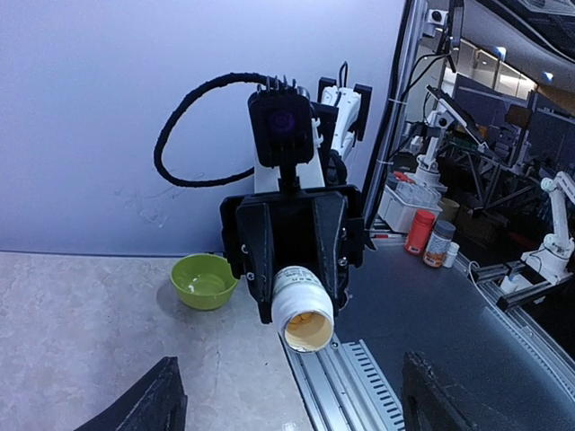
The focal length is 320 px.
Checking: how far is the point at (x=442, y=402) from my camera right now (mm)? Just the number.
64
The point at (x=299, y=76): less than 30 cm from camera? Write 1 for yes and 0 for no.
0
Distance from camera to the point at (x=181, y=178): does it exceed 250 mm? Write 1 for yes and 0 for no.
1
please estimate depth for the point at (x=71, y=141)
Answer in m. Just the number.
0.515
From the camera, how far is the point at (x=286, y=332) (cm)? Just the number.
12.6
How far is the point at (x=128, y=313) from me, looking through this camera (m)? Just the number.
0.444
